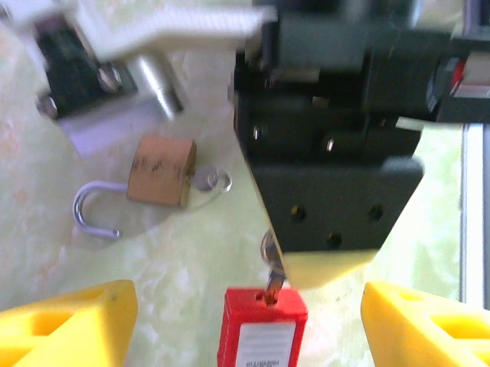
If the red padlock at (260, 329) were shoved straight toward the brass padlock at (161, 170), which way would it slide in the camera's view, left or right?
Left.
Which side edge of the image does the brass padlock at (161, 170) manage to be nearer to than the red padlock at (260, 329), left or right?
Left.
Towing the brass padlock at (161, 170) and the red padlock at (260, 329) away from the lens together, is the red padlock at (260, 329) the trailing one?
Yes.
